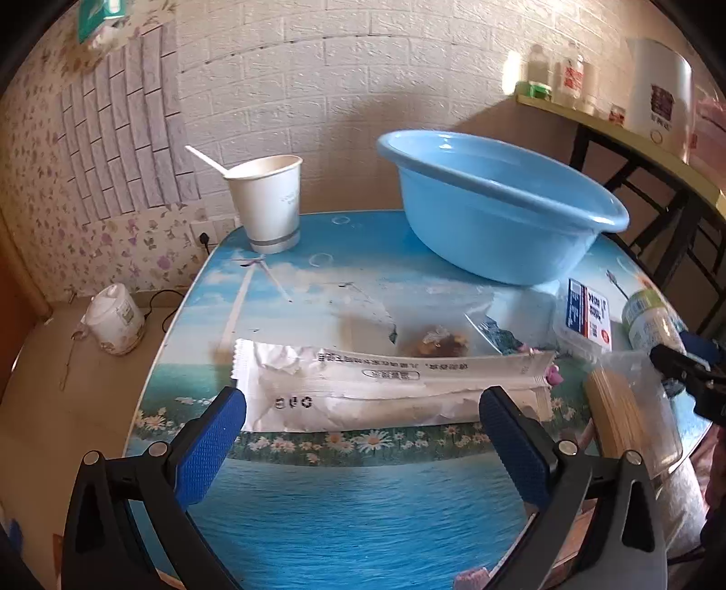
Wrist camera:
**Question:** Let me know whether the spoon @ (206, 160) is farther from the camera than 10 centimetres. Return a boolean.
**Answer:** true

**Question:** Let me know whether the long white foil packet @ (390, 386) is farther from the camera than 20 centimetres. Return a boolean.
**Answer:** false

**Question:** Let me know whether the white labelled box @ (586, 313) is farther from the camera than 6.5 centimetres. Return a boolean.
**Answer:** true

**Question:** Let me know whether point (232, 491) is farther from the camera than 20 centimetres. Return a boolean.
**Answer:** false

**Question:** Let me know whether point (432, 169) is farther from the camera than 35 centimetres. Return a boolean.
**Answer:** false

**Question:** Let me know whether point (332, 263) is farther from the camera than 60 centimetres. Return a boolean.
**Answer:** false

